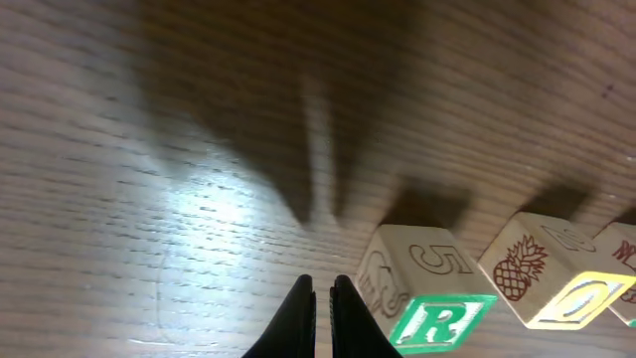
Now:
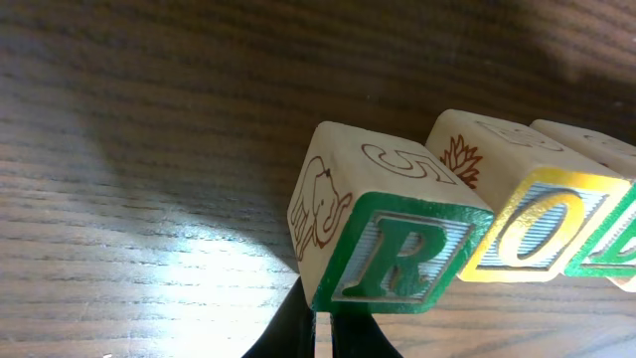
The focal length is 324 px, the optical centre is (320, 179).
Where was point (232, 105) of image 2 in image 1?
[360, 186]
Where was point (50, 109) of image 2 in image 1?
[249, 182]
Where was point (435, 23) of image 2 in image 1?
[500, 144]
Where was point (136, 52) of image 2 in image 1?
[314, 153]
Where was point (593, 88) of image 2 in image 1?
[595, 185]
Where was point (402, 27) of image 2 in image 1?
[479, 146]
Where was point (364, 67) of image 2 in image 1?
[449, 167]
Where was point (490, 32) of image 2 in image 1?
[533, 150]
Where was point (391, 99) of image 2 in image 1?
[460, 187]
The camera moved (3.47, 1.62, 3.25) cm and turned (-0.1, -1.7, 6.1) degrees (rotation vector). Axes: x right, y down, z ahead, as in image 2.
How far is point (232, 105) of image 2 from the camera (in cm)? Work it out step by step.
In image 1: (360, 186)
Lens distortion: small
Without the rotation = (360, 186) rotated by (0.1, 1.7, -6.1) degrees = (370, 181)
Disparity in x = 370 - 232 = 138 px
Pixels from centre = 370 - 320 = 50 px
Depth = (focal length * move right - pixels from centre * move ahead) / disparity = (324 * 3.47 - 50 * 3.25) / 138 = (1124.28 - 162.5) / 138 = 961.78 / 138 = 7.0 cm
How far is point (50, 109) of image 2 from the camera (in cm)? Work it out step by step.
In image 1: (249, 182)
Lens distortion: small
Without the rotation = (249, 182) rotated by (0.1, 1.7, -6.1) degrees = (260, 188)
Disparity in x = 260 - 50 = 210 px
Pixels from centre = 260 - 320 = -60 px
Depth = (focal length * move right - pixels from centre * move ahead) / disparity = (324 * 3.47 - (-60) * 3.25) / 210 = (1124.28 - (-195)) / 210 = 1319.28 / 210 = 6.3 cm
